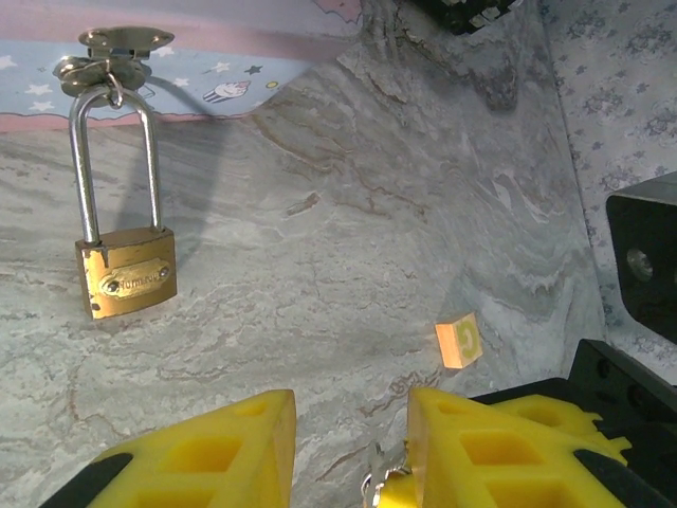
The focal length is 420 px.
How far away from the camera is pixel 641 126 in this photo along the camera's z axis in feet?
1.731

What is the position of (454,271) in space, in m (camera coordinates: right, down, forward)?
(0.088, 0.013, 0.308)

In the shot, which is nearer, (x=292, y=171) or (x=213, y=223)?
(x=213, y=223)

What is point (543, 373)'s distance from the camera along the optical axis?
1.274 ft

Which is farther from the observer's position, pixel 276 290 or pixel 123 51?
pixel 276 290

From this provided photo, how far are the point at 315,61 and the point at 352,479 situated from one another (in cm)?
19.7

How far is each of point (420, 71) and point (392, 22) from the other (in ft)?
0.135

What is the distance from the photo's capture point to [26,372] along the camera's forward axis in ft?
0.420

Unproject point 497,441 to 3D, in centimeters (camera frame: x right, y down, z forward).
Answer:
(2.8, 3.2, 7.0)

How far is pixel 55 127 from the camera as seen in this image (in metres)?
0.143

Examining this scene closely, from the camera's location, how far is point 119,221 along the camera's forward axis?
6.04 inches

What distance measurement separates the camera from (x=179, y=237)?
0.169m

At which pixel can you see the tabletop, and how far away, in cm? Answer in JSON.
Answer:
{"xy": [349, 243], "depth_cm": 23.8}

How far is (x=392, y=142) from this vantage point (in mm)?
284

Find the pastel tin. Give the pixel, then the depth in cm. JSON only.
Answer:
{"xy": [212, 64], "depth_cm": 13.3}

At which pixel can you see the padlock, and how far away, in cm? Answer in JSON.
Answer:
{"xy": [124, 273], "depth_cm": 13.4}

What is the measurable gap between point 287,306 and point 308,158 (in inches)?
3.24

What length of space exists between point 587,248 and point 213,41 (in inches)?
22.90

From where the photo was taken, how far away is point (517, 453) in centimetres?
6.9

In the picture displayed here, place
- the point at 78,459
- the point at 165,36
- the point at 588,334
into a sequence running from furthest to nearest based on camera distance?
the point at 588,334
the point at 78,459
the point at 165,36
